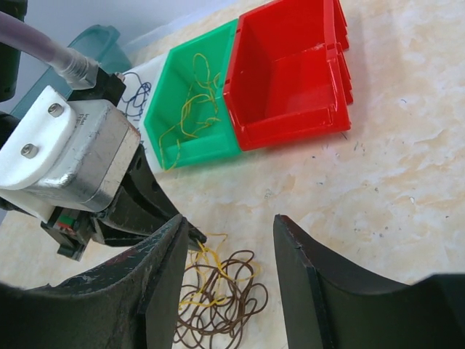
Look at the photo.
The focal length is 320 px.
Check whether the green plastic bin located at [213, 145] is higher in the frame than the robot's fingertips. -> Yes.
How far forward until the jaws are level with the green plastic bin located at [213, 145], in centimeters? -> 18.5 centimeters ahead.
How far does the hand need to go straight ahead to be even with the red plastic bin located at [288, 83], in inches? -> It's 10.9 inches.
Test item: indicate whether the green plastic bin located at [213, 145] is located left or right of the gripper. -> Should be left.
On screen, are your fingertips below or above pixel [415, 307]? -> The fingertips appear above pixel [415, 307] in the photo.
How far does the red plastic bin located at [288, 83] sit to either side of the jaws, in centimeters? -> Something like 6.7 centimeters to the right.
